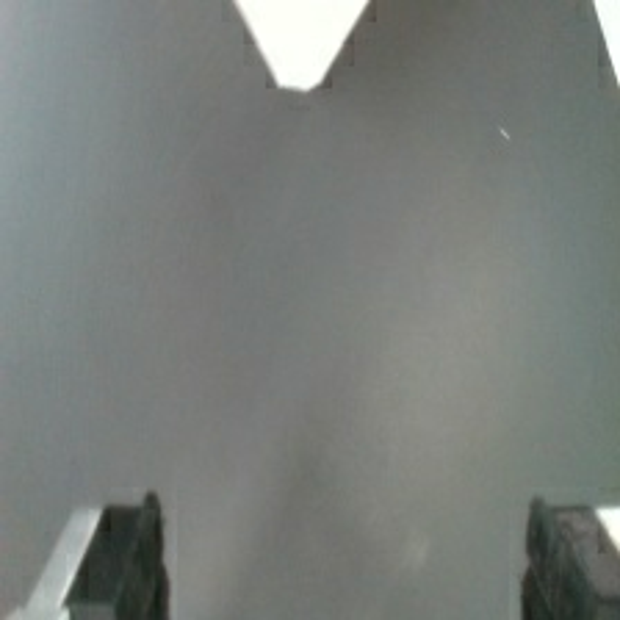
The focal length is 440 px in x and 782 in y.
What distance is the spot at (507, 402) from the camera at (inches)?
approximately 6.9 inches
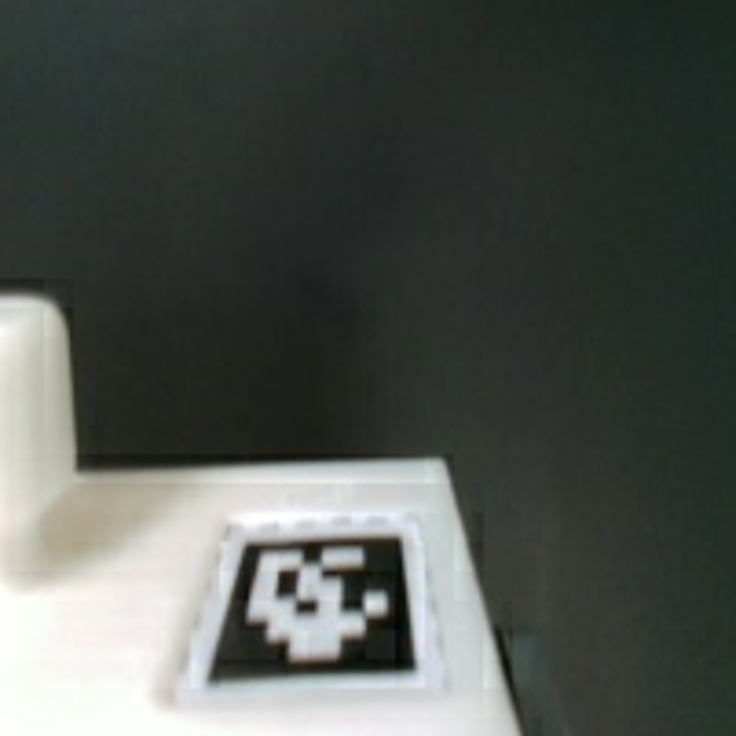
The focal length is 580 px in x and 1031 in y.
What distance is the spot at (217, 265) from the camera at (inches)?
approximately 4.9 inches
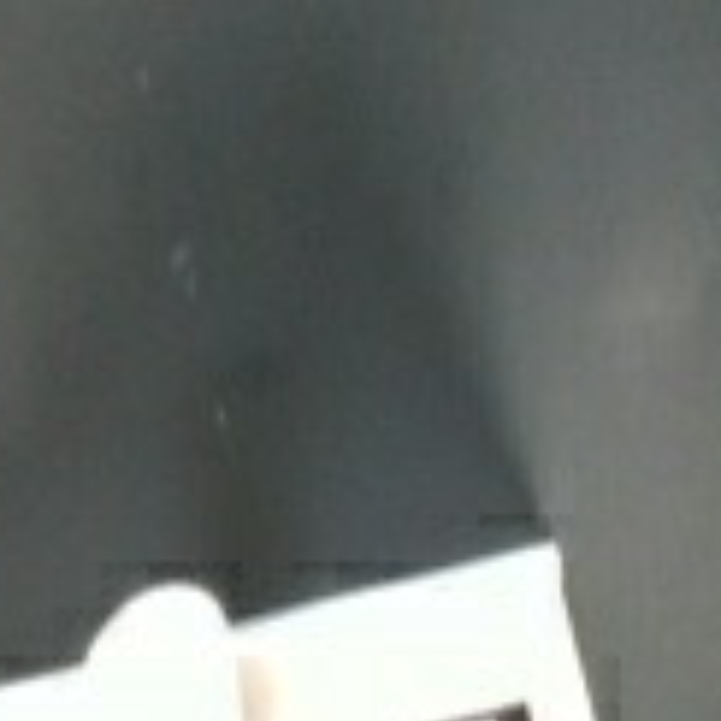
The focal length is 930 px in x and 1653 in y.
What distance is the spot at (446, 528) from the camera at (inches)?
approximately 5.8 inches
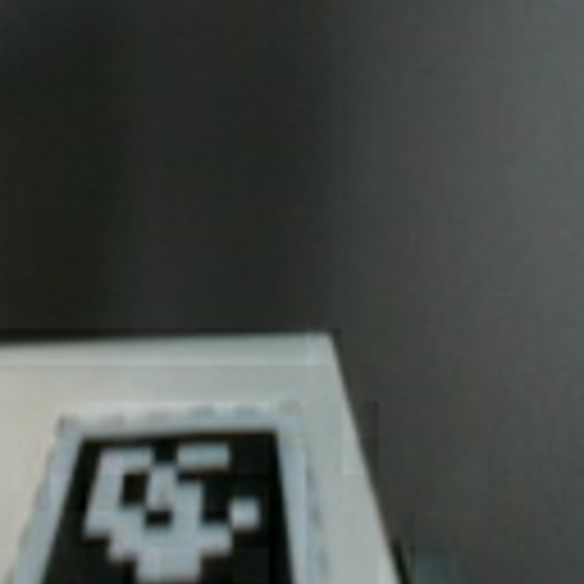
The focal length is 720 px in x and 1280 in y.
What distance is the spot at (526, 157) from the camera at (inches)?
approximately 5.7 inches
